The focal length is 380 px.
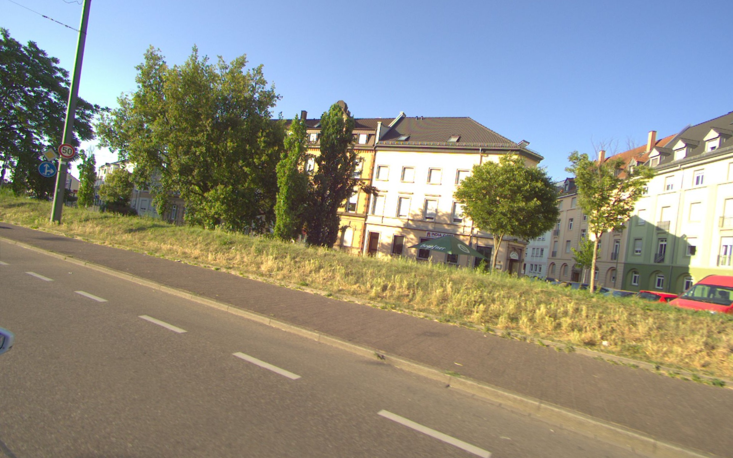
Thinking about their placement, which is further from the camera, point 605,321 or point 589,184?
point 589,184

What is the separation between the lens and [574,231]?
55549 millimetres

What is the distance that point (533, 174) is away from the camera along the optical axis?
20.2 metres

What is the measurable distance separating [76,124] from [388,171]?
3564 cm

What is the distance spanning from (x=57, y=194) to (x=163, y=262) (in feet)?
158

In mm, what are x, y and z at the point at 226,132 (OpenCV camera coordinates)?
(-8033, -5806, 21286)

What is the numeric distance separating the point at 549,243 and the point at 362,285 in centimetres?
6063

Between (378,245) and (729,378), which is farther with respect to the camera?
(378,245)

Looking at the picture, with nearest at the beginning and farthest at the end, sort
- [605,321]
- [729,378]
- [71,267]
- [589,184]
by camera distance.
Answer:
[729,378] → [605,321] → [71,267] → [589,184]

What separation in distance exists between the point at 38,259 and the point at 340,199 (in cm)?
1747

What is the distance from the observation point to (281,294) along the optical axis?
27.2 ft

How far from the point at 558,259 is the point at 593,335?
57.3 metres

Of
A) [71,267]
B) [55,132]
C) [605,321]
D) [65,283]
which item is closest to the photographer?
[65,283]

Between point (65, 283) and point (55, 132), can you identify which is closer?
point (65, 283)

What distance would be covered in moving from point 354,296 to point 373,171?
29771 millimetres

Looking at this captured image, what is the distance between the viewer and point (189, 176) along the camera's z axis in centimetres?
2244

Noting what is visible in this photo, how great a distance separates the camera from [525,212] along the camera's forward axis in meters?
19.5

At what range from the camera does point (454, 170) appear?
113 ft

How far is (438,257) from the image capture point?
34.4 m

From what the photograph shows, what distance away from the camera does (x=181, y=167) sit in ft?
73.6

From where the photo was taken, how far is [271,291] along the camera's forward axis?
8.61 metres

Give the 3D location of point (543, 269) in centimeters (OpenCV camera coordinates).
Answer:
(2928, 484, 6296)

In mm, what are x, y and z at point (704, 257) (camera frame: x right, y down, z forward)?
(30713, 1619, 34407)
